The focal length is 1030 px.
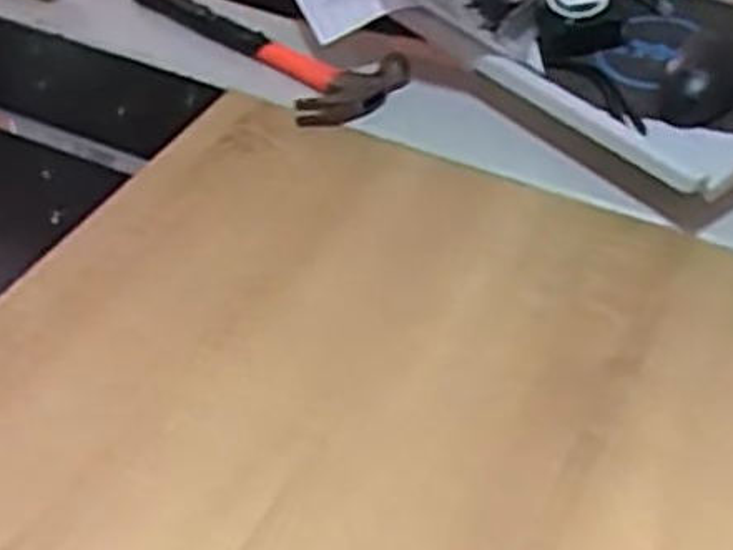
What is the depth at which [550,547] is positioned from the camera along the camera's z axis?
566mm

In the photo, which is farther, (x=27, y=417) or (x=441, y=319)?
(x=441, y=319)

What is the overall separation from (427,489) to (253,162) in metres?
0.315

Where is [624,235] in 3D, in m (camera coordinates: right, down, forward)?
(0.188, -0.029, 0.754)

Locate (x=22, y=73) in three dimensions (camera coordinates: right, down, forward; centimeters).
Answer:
(-34.2, -19.8, 106.4)

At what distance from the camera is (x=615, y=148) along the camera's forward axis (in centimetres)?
76.2

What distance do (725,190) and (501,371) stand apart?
8.73 inches

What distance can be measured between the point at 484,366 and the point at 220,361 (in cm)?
16.9

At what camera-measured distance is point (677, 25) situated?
2.786 feet

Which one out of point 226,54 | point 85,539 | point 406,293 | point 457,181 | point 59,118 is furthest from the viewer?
point 59,118

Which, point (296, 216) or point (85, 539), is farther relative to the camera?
point (296, 216)

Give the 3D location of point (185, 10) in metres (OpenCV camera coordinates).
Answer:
(-0.159, -0.231, 0.941)

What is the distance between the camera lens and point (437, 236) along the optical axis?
29.16 inches

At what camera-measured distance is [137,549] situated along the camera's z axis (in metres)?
0.558

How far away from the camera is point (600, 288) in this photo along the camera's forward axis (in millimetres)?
714

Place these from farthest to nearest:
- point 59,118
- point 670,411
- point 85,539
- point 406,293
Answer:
point 59,118 > point 406,293 > point 670,411 > point 85,539

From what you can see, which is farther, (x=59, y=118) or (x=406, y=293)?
(x=59, y=118)

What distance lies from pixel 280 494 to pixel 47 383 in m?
0.161

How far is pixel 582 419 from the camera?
2.058 ft

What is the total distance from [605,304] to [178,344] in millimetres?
287

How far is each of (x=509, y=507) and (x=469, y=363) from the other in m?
0.109

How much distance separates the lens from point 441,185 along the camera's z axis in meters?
0.792

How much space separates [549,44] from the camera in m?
0.843
